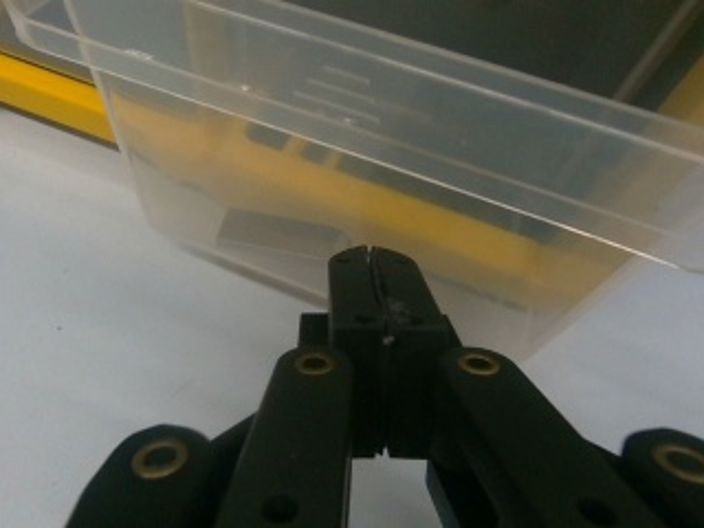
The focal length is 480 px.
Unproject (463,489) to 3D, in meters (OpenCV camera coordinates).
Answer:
(0.016, 0.032, 0.069)

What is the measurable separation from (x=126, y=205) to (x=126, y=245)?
0.72 inches

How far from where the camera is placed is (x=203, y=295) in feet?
0.52

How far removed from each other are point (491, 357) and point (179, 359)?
102mm

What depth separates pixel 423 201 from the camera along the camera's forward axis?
97 mm

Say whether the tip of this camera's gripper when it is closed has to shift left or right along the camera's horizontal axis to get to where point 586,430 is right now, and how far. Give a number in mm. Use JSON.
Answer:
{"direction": "right", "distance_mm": 70}

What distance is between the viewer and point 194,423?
0.441ft

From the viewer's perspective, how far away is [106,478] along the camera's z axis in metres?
0.05

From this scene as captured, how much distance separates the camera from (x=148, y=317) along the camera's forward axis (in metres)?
0.15

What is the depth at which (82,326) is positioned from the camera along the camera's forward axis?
0.14 metres

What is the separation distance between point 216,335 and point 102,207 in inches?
2.70

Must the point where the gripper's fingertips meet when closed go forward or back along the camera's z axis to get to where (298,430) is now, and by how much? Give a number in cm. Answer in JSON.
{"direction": "back", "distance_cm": 5.3}

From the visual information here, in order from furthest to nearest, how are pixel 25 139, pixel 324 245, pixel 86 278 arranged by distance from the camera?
pixel 25 139 → pixel 86 278 → pixel 324 245

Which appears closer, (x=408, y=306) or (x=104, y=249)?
(x=408, y=306)

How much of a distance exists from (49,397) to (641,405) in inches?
7.13

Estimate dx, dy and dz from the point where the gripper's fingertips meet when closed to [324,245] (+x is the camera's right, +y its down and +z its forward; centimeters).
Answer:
(-0.9, -1.2, 2.0)

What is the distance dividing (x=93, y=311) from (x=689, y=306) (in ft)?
0.69

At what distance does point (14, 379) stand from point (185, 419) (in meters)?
0.05

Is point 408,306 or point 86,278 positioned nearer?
point 408,306

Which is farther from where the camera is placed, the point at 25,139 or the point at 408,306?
the point at 25,139

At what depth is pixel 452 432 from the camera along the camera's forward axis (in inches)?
2.74

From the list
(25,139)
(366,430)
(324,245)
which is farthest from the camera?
(25,139)

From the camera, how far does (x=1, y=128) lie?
18.4 cm

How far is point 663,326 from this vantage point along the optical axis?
176 millimetres

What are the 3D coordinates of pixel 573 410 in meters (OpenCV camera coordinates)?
(0.069, 0.046, 0.154)

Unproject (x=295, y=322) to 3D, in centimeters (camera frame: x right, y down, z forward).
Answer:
(-1.9, 1.9, 15.6)

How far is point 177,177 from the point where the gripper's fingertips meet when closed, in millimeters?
63
